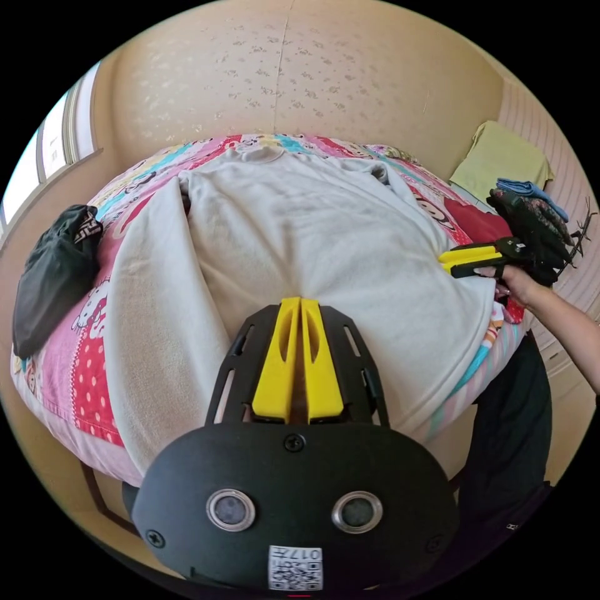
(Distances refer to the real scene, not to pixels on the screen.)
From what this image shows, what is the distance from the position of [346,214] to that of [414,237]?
11.9 centimetres

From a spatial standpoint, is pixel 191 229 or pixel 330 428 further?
pixel 191 229

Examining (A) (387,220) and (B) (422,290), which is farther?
(A) (387,220)

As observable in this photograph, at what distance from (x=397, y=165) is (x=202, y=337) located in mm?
1293

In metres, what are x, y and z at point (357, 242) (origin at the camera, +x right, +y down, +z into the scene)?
(0.067, -0.078, 0.204)

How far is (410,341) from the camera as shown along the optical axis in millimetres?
136

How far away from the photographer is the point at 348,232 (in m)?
0.214

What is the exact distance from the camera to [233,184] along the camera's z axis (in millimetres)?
271

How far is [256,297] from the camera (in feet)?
0.470

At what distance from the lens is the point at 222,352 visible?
0.104 m

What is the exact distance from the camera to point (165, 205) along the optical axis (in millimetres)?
181

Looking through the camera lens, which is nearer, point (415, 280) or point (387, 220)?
point (415, 280)

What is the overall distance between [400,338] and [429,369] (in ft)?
0.128

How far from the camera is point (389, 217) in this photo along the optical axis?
26.3 cm

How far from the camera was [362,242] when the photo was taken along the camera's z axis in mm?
206

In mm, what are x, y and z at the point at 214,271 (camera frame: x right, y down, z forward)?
(-79, -31, 145)

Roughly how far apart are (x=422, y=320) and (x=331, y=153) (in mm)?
978

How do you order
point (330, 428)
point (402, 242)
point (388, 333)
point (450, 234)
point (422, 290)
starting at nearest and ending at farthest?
point (330, 428)
point (388, 333)
point (422, 290)
point (402, 242)
point (450, 234)

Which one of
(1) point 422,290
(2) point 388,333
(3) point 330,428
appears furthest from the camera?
(1) point 422,290

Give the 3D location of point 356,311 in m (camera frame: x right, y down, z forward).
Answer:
(0.047, 0.004, 0.149)

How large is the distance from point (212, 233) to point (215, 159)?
1.280ft

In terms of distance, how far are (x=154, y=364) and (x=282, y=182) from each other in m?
0.350

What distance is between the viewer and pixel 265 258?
0.167m
